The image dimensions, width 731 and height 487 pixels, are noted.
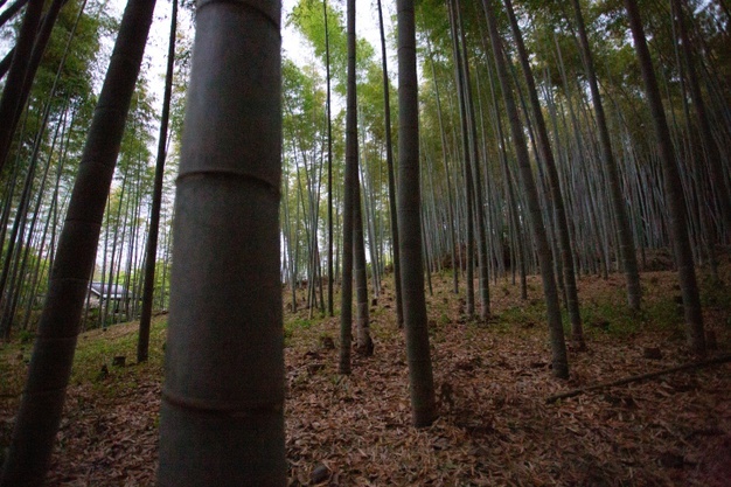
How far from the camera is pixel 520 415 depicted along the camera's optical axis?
2395 millimetres

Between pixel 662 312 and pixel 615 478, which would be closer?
pixel 615 478

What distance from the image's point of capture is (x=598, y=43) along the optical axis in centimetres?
763

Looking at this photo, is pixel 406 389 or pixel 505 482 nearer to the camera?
pixel 505 482

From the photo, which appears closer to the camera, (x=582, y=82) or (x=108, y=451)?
(x=108, y=451)

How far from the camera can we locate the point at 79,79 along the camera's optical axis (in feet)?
20.5

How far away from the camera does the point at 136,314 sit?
42.7 ft

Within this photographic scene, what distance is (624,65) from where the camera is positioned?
8.48m

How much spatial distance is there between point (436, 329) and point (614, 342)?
212 cm

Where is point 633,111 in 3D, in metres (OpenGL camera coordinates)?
(7.16, 3.52, -9.32)

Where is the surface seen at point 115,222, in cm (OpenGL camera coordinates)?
(-892, 75, -1242)

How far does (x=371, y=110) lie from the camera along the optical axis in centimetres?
950

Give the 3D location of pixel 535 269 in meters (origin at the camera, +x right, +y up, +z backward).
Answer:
(5.32, -0.80, -10.93)

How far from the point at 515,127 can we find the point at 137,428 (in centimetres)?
393

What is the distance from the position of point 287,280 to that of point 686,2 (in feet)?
51.5

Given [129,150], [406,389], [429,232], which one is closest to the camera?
[406,389]

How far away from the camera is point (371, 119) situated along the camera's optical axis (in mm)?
9859

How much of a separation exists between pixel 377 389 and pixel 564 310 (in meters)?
3.65

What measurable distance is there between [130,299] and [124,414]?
42.0 feet

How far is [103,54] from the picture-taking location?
634cm

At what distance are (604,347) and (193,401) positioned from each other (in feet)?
14.2

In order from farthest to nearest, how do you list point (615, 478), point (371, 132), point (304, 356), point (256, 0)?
1. point (371, 132)
2. point (304, 356)
3. point (615, 478)
4. point (256, 0)

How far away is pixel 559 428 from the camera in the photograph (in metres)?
2.21
